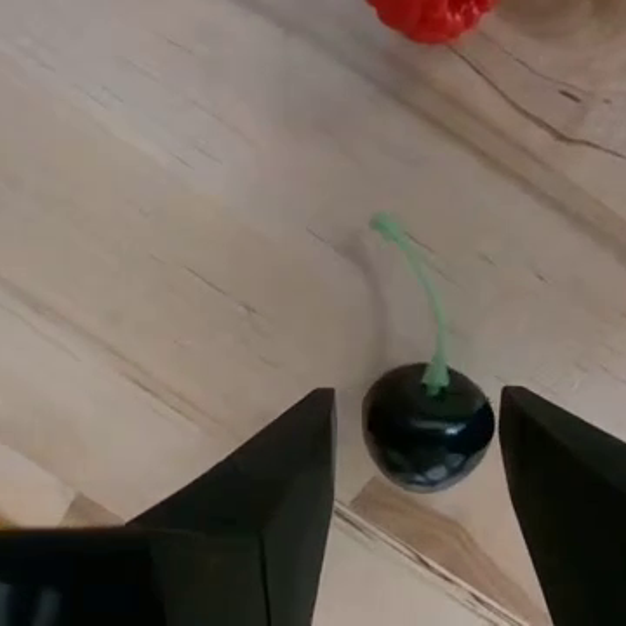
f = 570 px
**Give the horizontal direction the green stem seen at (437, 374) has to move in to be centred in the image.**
Left.

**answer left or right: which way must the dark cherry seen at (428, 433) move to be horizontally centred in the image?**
Left.

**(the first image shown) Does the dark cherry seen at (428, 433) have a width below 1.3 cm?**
No.

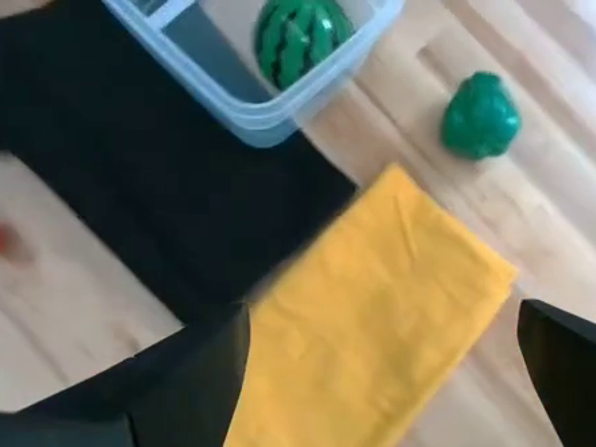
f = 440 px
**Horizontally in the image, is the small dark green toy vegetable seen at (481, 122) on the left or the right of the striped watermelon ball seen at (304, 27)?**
Right.

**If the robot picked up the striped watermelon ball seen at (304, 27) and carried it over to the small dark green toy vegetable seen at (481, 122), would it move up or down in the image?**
Down.

